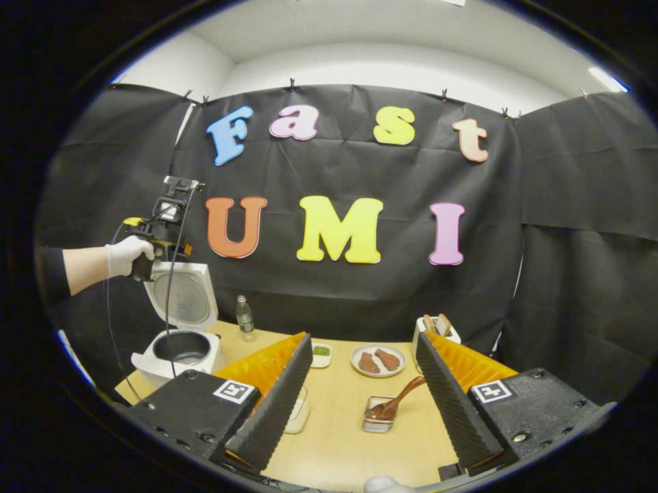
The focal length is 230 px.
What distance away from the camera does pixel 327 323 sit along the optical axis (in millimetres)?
929

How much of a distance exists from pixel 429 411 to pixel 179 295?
0.80m

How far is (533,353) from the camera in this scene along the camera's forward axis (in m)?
0.55

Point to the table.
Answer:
(334,445)

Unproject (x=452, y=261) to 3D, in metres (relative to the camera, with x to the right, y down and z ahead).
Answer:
(0.537, 0.076, 0.851)

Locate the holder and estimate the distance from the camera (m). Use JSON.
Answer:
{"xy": [421, 325], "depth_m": 0.669}

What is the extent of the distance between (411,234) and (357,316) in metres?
0.47

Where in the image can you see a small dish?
[376, 423]

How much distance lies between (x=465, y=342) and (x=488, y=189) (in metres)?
0.88

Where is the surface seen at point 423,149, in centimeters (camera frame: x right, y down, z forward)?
(42.0, -51.8, 85.9)

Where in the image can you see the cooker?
(179, 342)

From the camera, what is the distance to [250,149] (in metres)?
0.91

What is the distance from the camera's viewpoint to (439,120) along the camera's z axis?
2.749ft

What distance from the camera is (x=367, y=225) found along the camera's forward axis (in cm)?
90.8

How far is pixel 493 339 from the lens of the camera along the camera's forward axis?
832 mm

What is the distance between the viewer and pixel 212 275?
3.123ft

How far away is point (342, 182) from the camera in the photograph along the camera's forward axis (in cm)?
90.3

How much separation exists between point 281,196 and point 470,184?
0.86m

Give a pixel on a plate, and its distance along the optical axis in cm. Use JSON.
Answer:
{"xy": [378, 360], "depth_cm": 66.7}
